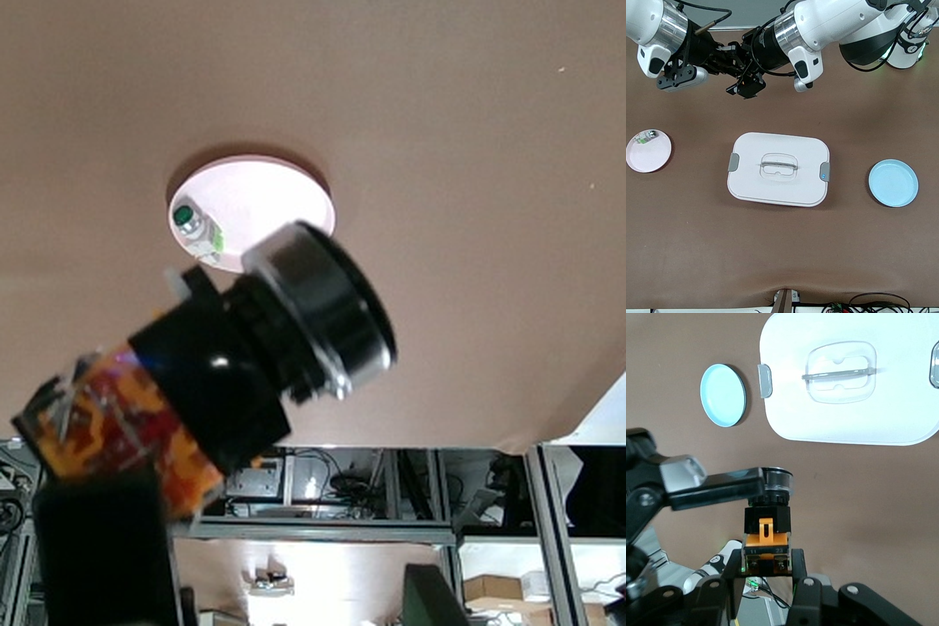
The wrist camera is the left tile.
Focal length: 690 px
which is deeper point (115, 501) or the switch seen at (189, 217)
switch seen at (189, 217)

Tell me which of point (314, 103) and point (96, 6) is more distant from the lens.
point (314, 103)

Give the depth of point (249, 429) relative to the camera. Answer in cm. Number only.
25.0

